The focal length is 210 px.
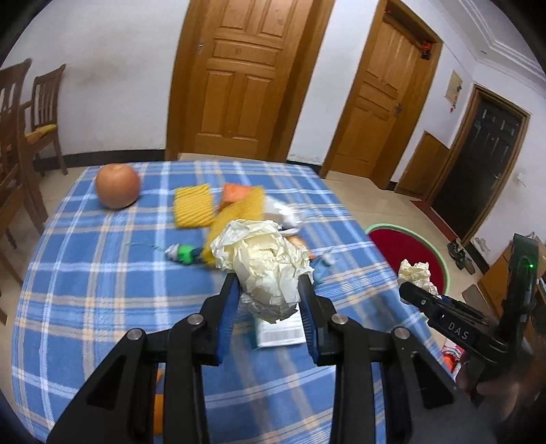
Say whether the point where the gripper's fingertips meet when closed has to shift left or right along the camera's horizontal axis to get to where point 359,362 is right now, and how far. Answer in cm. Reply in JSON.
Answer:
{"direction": "right", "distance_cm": 2.7}

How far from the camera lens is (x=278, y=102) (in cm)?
154.2

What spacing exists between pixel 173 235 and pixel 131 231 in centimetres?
6.3

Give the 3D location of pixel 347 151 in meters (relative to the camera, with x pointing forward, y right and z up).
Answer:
(2.011, 0.815, 0.787)

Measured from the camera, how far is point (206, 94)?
1.36m

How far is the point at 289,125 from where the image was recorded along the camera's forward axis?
149.1 cm

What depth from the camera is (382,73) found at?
4.702ft

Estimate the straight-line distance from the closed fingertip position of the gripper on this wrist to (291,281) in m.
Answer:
0.03

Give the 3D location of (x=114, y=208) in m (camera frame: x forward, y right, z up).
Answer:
(0.248, -0.231, 0.027)

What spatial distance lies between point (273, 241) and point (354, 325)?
6.6cm

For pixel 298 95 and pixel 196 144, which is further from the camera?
pixel 196 144

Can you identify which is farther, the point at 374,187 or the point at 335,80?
the point at 374,187

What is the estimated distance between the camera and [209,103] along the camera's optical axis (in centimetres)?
142.2

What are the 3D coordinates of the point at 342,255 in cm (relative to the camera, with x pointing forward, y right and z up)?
(29.8, 10.8, -4.4)

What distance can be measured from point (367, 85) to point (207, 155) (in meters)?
1.64

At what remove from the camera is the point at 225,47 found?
113.5cm

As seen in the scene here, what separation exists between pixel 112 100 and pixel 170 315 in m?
1.63

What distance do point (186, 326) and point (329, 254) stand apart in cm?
23.3

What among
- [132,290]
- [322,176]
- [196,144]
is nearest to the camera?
[132,290]

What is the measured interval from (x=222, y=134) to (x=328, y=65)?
1.04 metres

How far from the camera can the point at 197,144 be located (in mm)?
1629

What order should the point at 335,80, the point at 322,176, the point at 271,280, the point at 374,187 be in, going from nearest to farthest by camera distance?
the point at 271,280 → the point at 335,80 → the point at 322,176 → the point at 374,187

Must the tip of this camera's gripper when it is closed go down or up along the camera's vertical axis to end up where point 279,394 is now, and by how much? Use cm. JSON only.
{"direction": "down", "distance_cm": 11.2}

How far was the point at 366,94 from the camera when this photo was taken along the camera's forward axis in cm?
157.7

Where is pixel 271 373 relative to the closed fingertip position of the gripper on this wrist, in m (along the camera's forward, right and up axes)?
(0.025, 0.001, -0.097)

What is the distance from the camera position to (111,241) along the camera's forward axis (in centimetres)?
21.3

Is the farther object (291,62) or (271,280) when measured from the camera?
(291,62)
